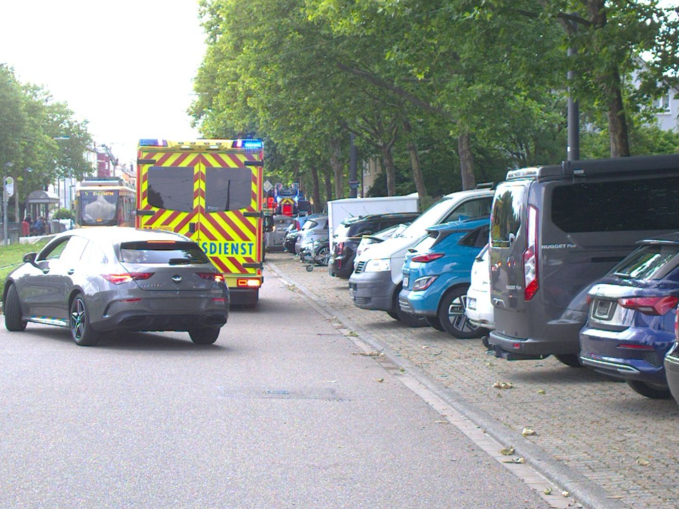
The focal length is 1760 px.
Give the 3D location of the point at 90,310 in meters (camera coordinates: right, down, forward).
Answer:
(-3.06, 0.68, 21.50)

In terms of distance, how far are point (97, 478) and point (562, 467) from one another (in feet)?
9.57

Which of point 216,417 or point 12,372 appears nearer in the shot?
point 216,417

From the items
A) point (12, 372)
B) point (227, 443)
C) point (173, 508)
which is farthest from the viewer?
point (12, 372)

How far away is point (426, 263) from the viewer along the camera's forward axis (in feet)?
75.2

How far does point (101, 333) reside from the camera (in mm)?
21237

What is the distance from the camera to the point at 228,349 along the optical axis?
2125 cm

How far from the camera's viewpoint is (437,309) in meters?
22.7

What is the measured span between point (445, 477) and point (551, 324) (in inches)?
220

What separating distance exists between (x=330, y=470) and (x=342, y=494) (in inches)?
44.0

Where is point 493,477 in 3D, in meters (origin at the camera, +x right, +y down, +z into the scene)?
(0.95, 1.37, 10.86)

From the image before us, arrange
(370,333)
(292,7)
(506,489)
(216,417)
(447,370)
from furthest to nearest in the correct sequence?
(292,7) > (370,333) > (447,370) > (216,417) > (506,489)

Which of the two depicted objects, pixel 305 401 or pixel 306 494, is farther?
pixel 305 401

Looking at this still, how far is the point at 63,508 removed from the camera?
370 inches

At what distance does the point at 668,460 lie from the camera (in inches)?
441

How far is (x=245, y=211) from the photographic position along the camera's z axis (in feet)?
97.5

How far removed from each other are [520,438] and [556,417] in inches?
54.3

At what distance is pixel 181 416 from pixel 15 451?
7.96ft

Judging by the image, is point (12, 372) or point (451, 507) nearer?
point (451, 507)

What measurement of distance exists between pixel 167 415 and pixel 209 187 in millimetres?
16050

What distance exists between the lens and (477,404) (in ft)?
49.9

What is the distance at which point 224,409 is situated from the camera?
14.4 m

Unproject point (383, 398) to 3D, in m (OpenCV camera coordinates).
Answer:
(0.39, 1.28, 15.75)
